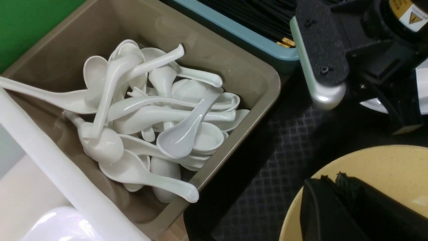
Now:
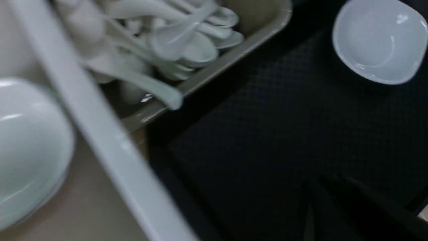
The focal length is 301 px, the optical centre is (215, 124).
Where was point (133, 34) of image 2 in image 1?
[150, 142]
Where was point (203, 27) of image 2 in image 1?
[209, 117]
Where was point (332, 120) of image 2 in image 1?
hidden
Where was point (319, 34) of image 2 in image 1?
hidden
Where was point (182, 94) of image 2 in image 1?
[197, 187]
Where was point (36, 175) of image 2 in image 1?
out of view
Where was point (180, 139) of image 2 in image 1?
[216, 225]
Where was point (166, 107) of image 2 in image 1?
[186, 200]
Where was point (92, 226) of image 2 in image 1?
out of view
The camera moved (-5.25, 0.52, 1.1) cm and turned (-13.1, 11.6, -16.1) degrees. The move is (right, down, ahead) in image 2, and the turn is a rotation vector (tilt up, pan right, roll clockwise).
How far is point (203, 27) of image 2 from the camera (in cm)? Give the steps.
In image 1: (209, 117)
Lens distortion: small
With the camera's turn undone = (209, 117) rotated by (13.1, -11.6, 16.1) degrees = (159, 36)
Shift in x = 159 − 203 = -44 px
Pixels from centre = 159 − 215 = -56 px
Depth = (focal length × move right − pixels from centre × move ahead) ÷ shift = (301 × (-5.25) − (-56) × 1.1) ÷ (-44) = (-1580.25 − (-61.6)) ÷ (-44) = -1518.65 ÷ (-44) = 34.5 cm
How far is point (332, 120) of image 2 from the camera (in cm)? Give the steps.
In image 1: hidden, so can't triangulate
Depth ≈ 38.9 cm
